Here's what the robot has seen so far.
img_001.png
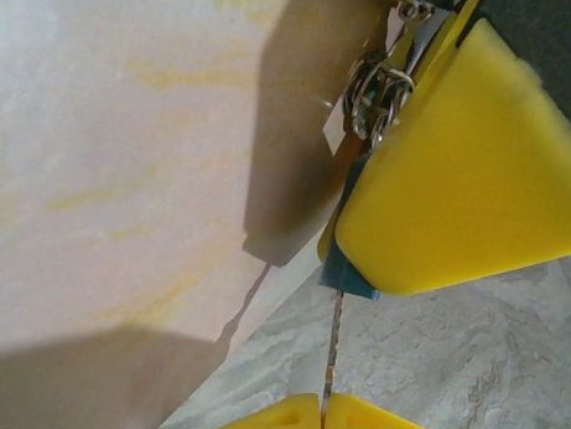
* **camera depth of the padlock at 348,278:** 9.0 cm
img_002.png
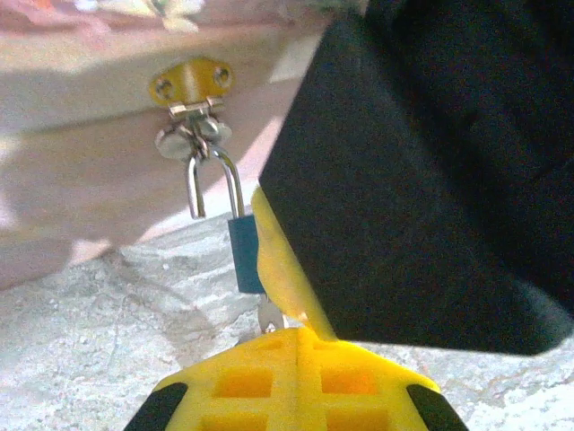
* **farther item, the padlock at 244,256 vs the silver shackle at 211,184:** the silver shackle
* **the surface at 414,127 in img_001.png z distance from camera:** 7.3 cm
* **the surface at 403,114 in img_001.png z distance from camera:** 7.6 cm
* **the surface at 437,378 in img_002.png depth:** 13.6 cm
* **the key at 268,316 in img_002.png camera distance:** 13.7 cm
